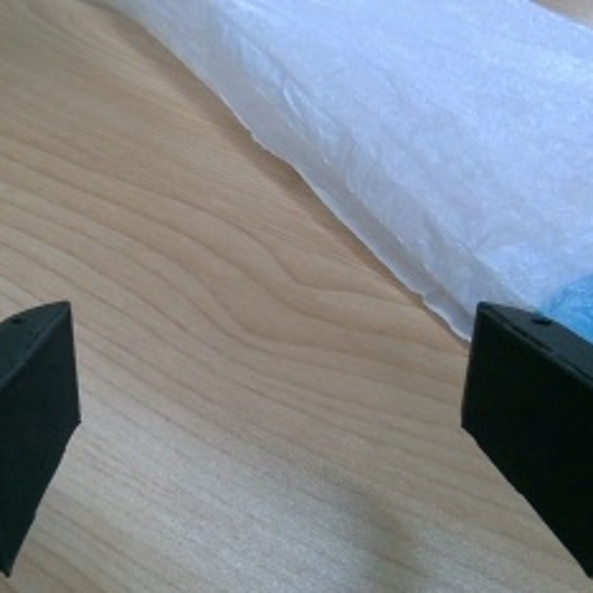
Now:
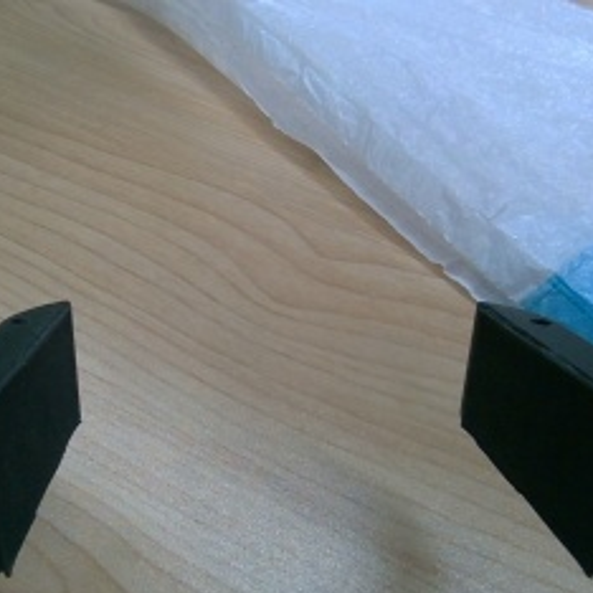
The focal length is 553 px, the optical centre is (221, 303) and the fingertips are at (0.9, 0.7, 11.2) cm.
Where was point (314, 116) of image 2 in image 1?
[294, 132]
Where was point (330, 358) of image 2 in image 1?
[304, 395]
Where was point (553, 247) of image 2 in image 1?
[536, 280]
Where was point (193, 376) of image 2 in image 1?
[162, 413]
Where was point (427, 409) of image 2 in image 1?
[401, 452]
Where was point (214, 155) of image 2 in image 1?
[190, 171]
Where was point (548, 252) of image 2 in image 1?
[530, 286]
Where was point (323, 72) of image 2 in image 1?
[304, 85]
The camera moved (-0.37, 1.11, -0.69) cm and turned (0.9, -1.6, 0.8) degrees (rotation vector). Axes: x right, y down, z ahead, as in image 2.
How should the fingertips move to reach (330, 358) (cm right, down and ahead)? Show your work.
Match in image 1: (304, 395)
Lens distortion: small
Corrected for the turn = (304, 395) rotated by (-0.9, 1.6, -0.8) degrees = (321, 403)
Shift in y = 403 − 358 = 45 px
Pixels from centre = 403 − 303 = 100 px
Depth = (focal length × move down − pixels from centre × move ahead) / shift = (553 × 1.11 − 100 × (-0.69)) / 45 = (613.83 − (-69)) / 45 = 682.83 / 45 = 15.2 cm
Right of the camera = (x − centre x) × depth / focal length = (330 − 221) × 15.2 / 553 = 3.0 cm
Down from the camera = (y − centre y) × depth / focal length = (358 − 303) × 15.2 / 553 = 1.5 cm
From the fingertips = (right, down, depth) − fingertips = (3.0, 1.5, 15.2) − (0.9, 0.7, 11.2) = (2.1, 0.8, 4.0) cm
Between the fingers? no
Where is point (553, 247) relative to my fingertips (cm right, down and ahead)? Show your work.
Match in image 1: (536, 280)
Lens distortion: small
Corrected for the turn = (536, 280) rotated by (-0.9, 1.6, -0.8) degrees = (556, 284)
Shift in y = 284 − 247 = 37 px
Pixels from centre = 284 − 303 = -19 px
Depth = (focal length × move down − pixels from centre × move ahead) / shift = (553 × 1.11 − (-19) × (-0.69)) / 37 = (613.83 − 13.11) / 37 = 600.72 / 37 = 16.2 cm
Right of the camera = (x − centre x) × depth / focal length = (553 − 221) × 16.2 / 553 = 9.7 cm
Down from the camera = (y − centre y) × depth / focal length = (247 − 303) × 16.2 / 553 = -1.6 cm
From the fingertips = (right, down, depth) − fingertips = (9.7, -1.6, 16.2) − (0.9, 0.7, 11.2) = (8.8, -2.3, 5.0) cm
Between the fingers? no
